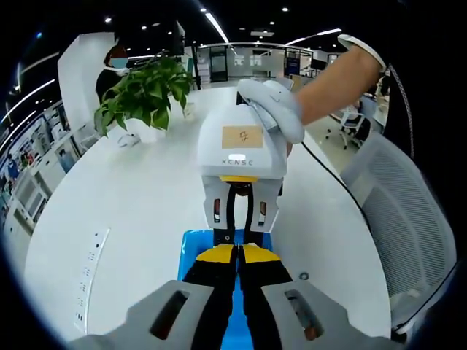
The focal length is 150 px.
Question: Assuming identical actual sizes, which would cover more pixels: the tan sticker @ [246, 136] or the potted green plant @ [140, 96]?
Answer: the tan sticker

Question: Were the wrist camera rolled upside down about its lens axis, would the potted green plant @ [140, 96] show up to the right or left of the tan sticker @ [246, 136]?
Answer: right

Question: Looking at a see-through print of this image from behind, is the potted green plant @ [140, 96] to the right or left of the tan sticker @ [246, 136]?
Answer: right

